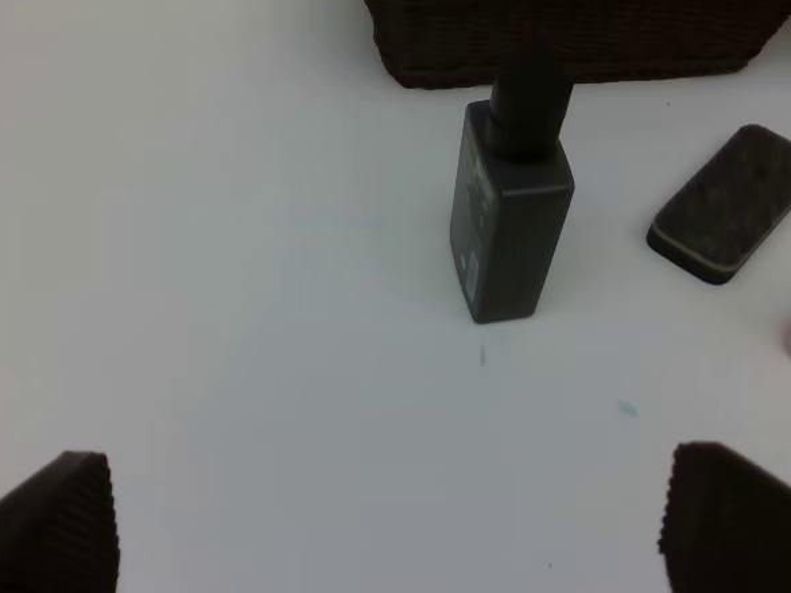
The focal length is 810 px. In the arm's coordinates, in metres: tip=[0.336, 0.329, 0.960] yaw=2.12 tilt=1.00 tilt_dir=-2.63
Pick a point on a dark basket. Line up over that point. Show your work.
Dark basket: pixel (562, 27)
Spot straight below the gripper: below the picture
Error right in the picture ≈ 0.123 m
Error up in the picture ≈ 0.339 m
Picture right, in the arm's axes = (cos(yaw), sin(yaw)) = (cos(2.12), sin(2.12)) = (-0.522, 0.853)
Picture up, in the arm's axes = (-sin(yaw), cos(yaw)) = (-0.853, -0.522)
Move = error right × picture right + error up × picture up = 0.123 × (-0.522, 0.853) + 0.339 × (-0.853, -0.522) = (-0.353, -0.072) m
New position = tip + move = (0.336, 0.329) + (-0.353, -0.072) = (-0.017, 0.257) m
Length of the move = √((-0.353)² + (-0.072)²) = 0.360 m
Lined up already (within 0.02 m)? 0.360 ≥ 0.02, so no
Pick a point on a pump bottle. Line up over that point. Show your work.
Pump bottle: pixel (511, 216)
Spot straight below the gripper: below the picture
Error right in the picture ≈ 0.068 m
Error up in the picture ≈ 0.169 m
Picture right, in the arm's axes = (cos(yaw), sin(yaw)) = (cos(2.12), sin(2.12)) = (-0.522, 0.853)
Picture up, in the arm's axes = (-sin(yaw), cos(yaw)) = (-0.853, -0.522)
Move = error right × picture right + error up × picture up = 0.068 × (-0.522, 0.853) + 0.169 × (-0.853, -0.522) = (-0.180, -0.030) m
New position = tip + move = (0.336, 0.329) + (-0.180, -0.030) = (0.156, 0.299) m
Length of the move = √((-0.180)² + (-0.030)²) = 0.182 m
Lined up already (within 0.02 m)? 0.182 ≥ 0.02, so no
